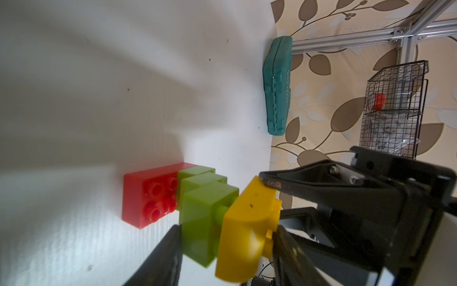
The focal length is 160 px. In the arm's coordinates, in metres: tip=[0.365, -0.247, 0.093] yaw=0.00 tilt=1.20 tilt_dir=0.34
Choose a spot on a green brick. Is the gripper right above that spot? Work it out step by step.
Green brick: at (205, 210)
Where the gripper would land: (162, 213)
Gap right in the image ≈ -0.014 m (as if seen from straight overhead; perspective puts the point's pixel right of the landing spot)
Gap up in the image ≈ 0.020 m
Image right, in the arm's axes = (cos(yaw), sin(yaw)) = (cos(0.00), sin(0.00)) = (1.000, 0.000)
Image up, in the arm's axes = (-sin(yaw), cos(yaw)) = (0.000, 1.000)
Move = gap right · image right + gap up · image up = -0.014 · (1.000, 0.000) + 0.020 · (0.000, 1.000) = (-0.014, 0.020) m
Goal = tip + move = (0.365, -0.247) + (-0.014, 0.020) = (0.351, -0.227) m
Length of the move = √((-0.014)² + 0.020²) = 0.024 m
Lined up (within 0.02 m)? 0.024 ≥ 0.02, so no
